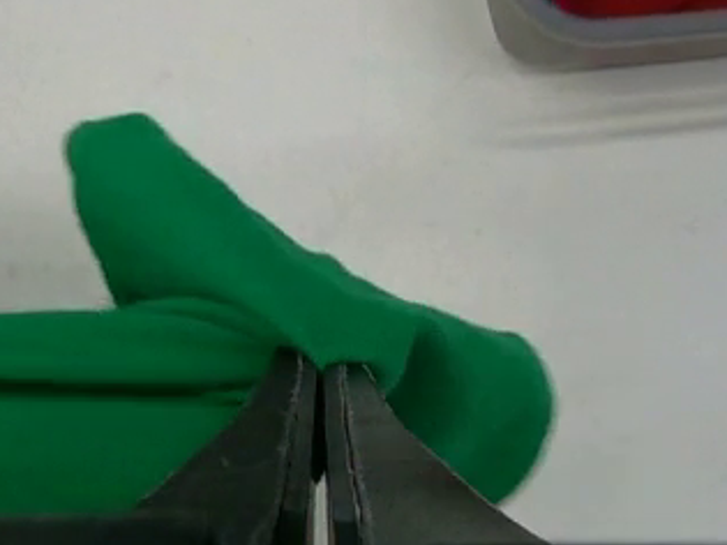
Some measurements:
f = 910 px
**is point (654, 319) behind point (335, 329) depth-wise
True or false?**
True.

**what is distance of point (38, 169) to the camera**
I'd say 0.418 meters.

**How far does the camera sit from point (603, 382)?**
The depth is 0.434 meters.

